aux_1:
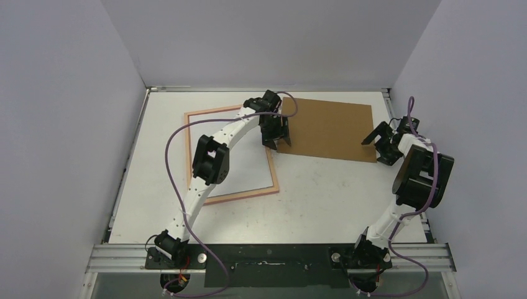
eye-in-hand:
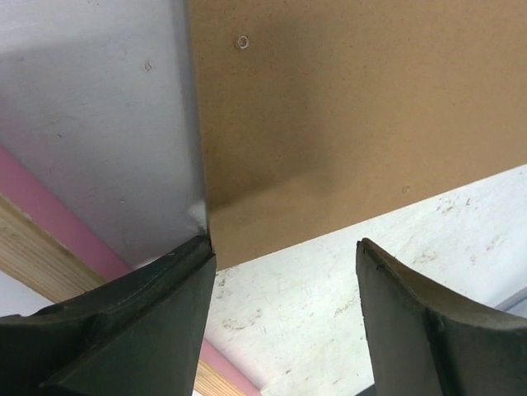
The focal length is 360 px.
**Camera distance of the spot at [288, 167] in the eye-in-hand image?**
14.5 cm

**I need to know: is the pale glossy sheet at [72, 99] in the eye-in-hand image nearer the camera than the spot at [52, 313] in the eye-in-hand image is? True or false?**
false

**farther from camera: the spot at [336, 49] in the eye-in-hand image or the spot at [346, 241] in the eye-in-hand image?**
the spot at [346, 241] in the eye-in-hand image

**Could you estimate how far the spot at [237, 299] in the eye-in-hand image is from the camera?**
19.0 cm

